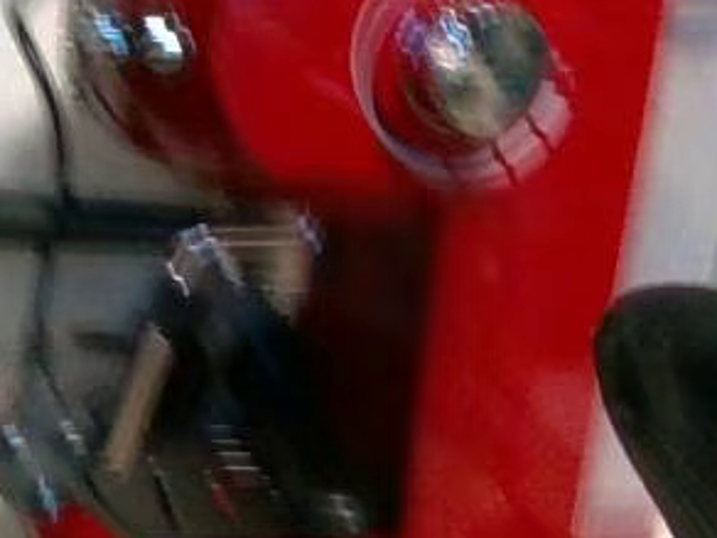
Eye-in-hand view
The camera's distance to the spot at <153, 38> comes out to 12.9 in.
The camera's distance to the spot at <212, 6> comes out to 12.6 in.
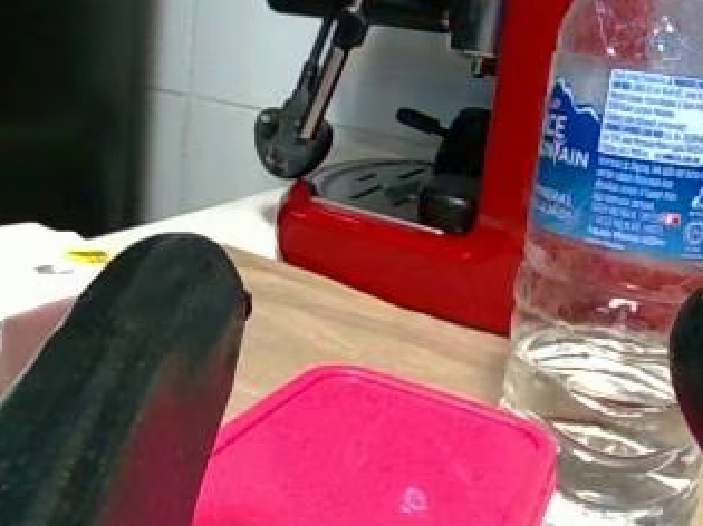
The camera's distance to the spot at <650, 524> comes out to 9.8 in.
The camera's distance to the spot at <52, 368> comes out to 2.8 in.
